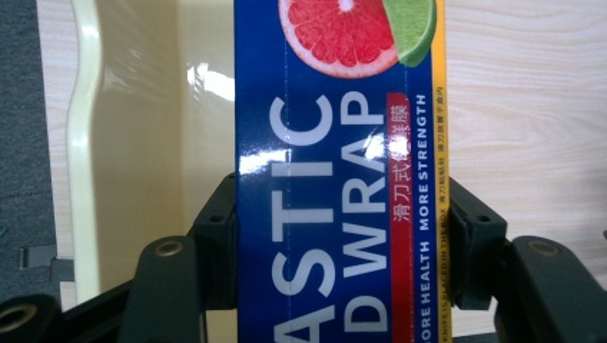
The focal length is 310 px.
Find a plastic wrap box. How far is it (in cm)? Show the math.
Position in the image: (337, 177)
Edge pixels: (235, 172), (434, 170)
Apparent size = sqrt((434 - 235)^2 + (172 - 170)^2) = 199 px
Physical size ≈ 5.0 cm
Distance = focal length * physical size / apparent size = 310 * 5.0 / 199 = 7.8 cm
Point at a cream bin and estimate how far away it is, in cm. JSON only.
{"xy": [135, 143], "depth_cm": 18.4}
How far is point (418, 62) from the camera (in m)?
0.079
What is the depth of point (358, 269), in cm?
7.8
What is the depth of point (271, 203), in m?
0.077
